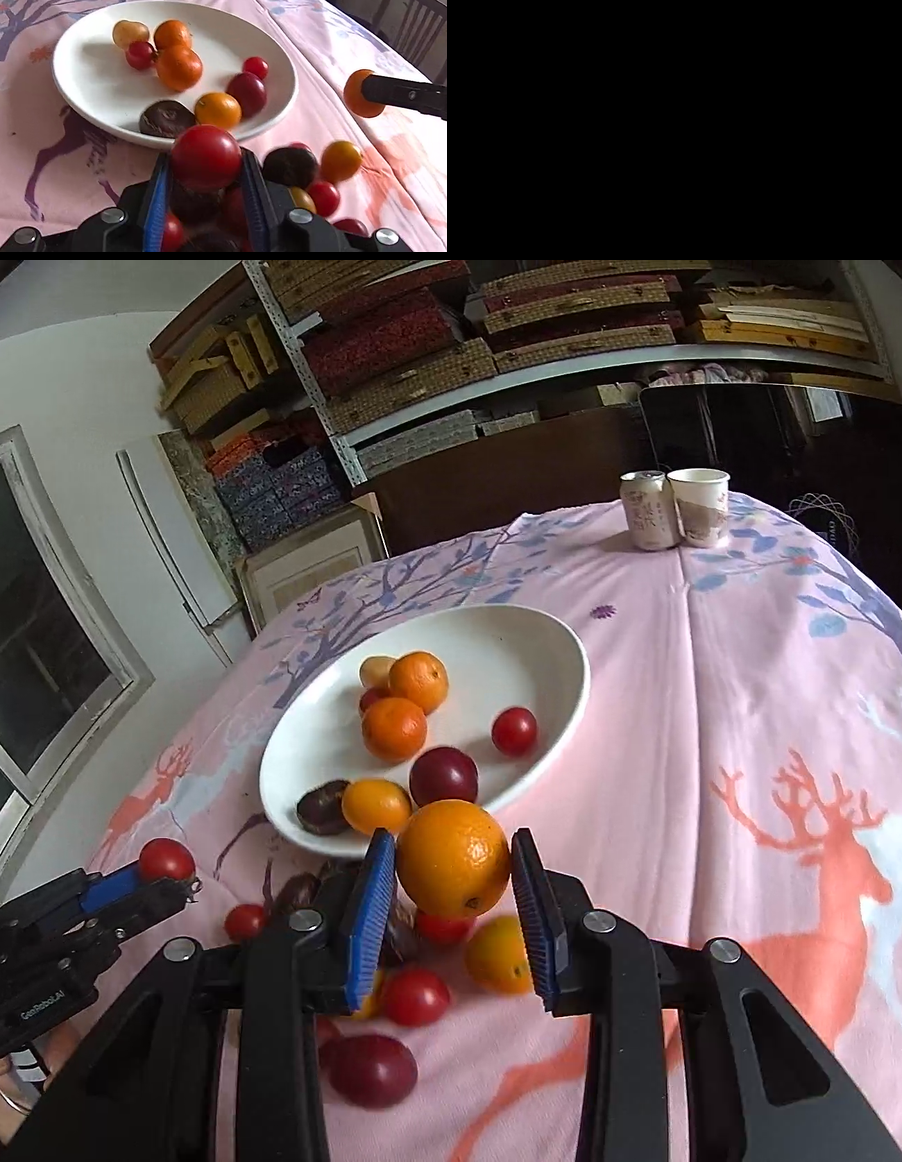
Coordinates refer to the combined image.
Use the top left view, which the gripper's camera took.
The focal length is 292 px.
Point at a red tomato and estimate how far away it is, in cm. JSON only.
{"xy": [205, 157], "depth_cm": 11.5}
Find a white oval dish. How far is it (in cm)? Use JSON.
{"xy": [82, 72], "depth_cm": 28.4}
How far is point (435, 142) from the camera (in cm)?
29.2
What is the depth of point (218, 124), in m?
0.234
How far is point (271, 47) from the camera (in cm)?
35.3
